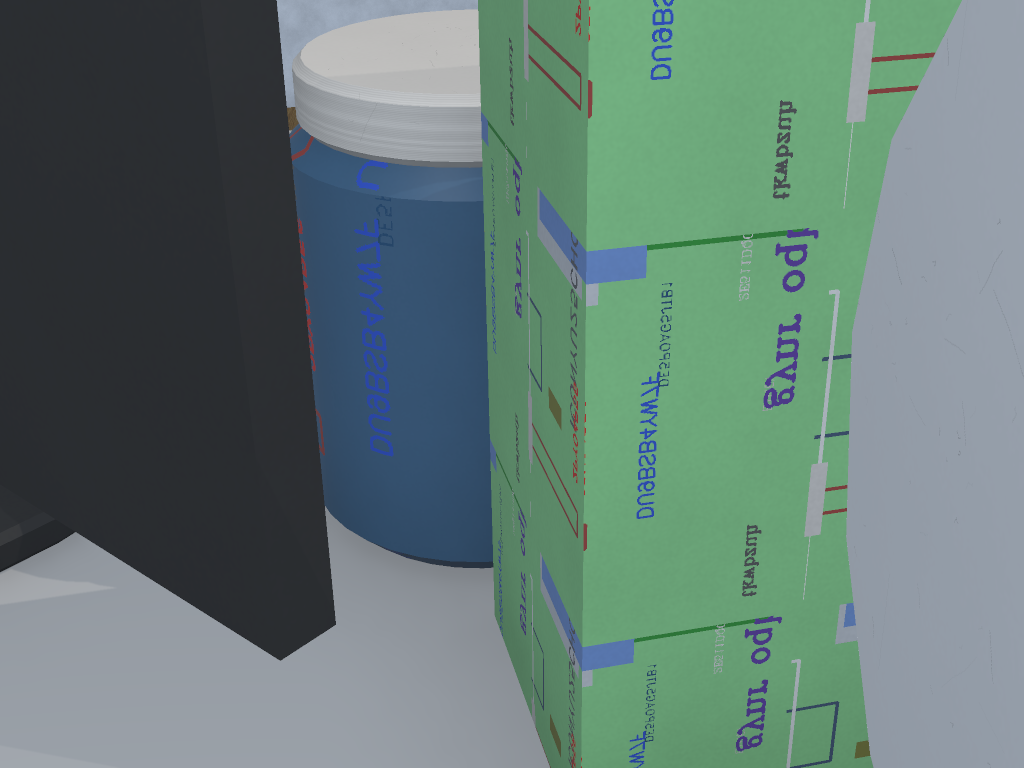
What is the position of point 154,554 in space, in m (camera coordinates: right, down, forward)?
(-0.041, 0.019, 0.155)

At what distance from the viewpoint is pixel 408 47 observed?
297 millimetres

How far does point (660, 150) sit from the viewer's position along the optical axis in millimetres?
183

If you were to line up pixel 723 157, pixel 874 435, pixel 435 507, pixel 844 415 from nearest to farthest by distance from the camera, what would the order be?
pixel 874 435
pixel 723 157
pixel 844 415
pixel 435 507

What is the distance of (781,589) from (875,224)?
0.330 feet

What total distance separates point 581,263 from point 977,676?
90 mm

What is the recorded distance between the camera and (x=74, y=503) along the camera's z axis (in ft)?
0.538

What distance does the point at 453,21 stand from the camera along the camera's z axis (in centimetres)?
31.8

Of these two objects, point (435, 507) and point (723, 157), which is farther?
point (435, 507)

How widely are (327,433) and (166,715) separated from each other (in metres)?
0.074

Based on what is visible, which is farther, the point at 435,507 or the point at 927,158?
the point at 435,507

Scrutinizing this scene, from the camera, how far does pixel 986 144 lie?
10.9 cm

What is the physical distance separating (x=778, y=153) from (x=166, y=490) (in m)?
0.094

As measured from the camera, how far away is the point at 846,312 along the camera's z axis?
20.1cm

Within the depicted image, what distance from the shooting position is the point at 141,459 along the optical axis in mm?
149

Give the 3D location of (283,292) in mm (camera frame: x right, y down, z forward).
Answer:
(-22, -9, 129)

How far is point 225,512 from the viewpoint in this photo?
141 millimetres

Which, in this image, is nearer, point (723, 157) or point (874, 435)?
point (874, 435)

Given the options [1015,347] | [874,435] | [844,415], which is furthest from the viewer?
[844,415]

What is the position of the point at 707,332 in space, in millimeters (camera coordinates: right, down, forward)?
(28, -7, 197)

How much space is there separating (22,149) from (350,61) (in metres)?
0.153

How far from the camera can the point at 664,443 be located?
0.204 m

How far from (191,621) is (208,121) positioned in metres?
0.203
